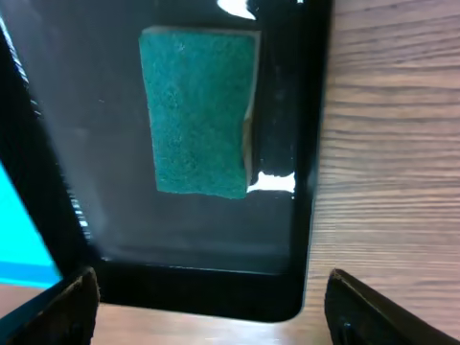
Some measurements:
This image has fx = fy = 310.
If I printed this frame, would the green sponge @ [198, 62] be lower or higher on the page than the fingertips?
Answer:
higher
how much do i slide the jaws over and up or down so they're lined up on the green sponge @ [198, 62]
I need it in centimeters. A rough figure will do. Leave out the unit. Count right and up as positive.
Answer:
[-1, 6]
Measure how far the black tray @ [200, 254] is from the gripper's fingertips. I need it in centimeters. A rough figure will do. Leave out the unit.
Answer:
17
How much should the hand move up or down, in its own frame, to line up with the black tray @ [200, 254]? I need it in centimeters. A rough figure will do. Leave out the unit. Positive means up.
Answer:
-10
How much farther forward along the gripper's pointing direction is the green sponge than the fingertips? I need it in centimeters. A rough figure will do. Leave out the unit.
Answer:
8
